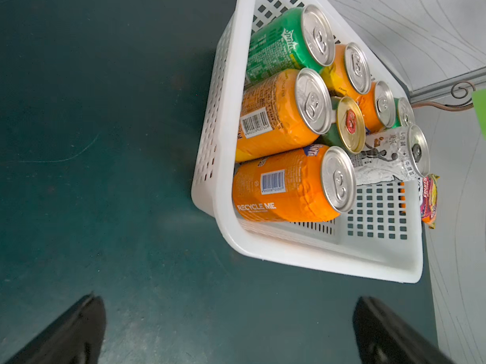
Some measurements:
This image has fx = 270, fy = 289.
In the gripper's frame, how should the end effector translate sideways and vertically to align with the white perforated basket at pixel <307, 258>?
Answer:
You'd move 6.0 centimetres right and 6.9 centimetres down.
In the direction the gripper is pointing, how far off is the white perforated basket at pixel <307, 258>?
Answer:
Roughly 9.1 centimetres ahead of the tips.
